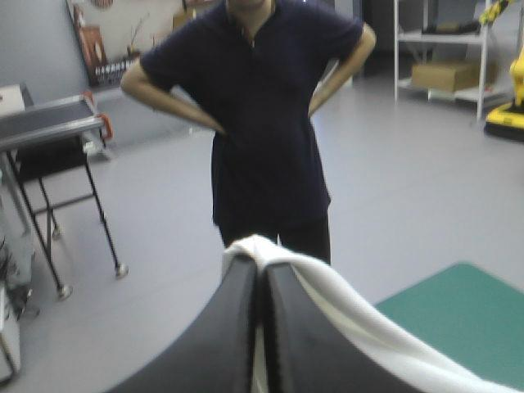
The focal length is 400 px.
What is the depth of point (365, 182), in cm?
343.5
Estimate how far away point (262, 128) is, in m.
1.179
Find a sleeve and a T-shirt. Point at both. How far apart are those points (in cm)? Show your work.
Sleeve: at (166, 63), depth ≈ 113.1 cm
T-shirt: at (255, 86), depth ≈ 113.7 cm
Difference in the image plane ≈ 25.6 cm
Depth difference = 113.7 − 113.1 = 0.6 cm
Straight-line distance = √(difference in the image plane² + depth difference²) = √(25.6² + 0.6²) = 25.6 cm
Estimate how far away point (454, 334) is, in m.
0.836
